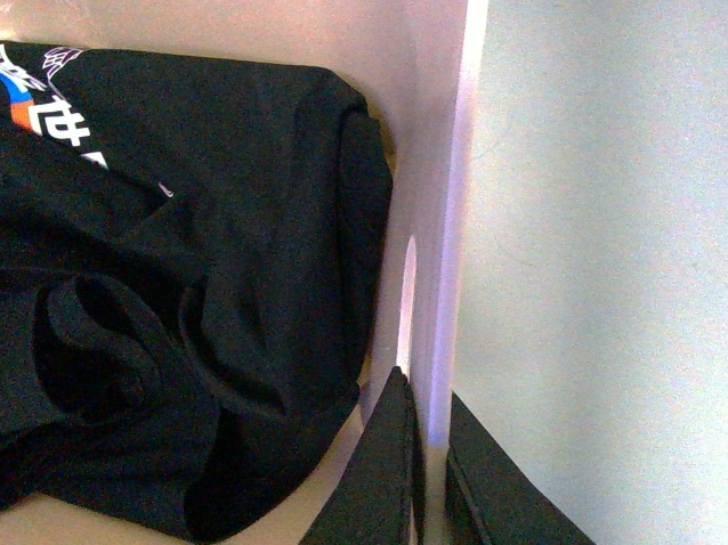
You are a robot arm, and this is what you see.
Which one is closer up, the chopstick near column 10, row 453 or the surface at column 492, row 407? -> not in the image
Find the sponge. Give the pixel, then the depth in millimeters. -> not in frame
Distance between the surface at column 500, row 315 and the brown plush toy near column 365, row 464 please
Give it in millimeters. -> not in view
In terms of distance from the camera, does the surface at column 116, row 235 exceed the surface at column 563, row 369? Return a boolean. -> false
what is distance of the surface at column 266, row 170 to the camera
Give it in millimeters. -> approximately 212 mm
